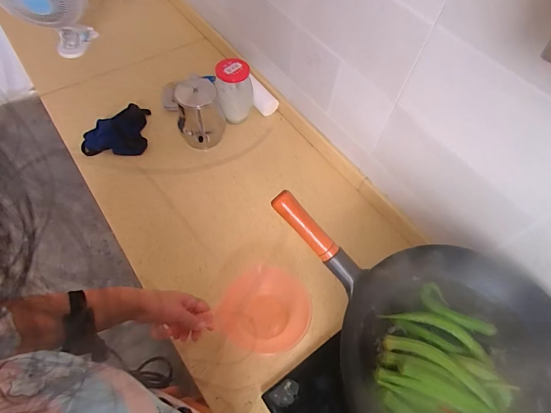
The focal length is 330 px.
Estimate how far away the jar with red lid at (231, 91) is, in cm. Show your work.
Opposite edges: (228, 58), (238, 123)
True span ≈ 18.3 cm
Span in the image = sqrt((238 - 228)^2 + (123 - 58)^2) = 66 px
Distance from the camera = focal length * true span / span in the image = 330 * 18.3 / 66 = 91.5 cm
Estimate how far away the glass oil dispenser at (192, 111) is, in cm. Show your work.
Opposite edges: (186, 78), (207, 149)
True span ≈ 18.9 cm
Span in the image = sqrt((207 - 186)^2 + (149 - 78)^2) = 74 px
Distance from the camera = focal length * true span / span in the image = 330 * 18.9 / 74 = 84.3 cm
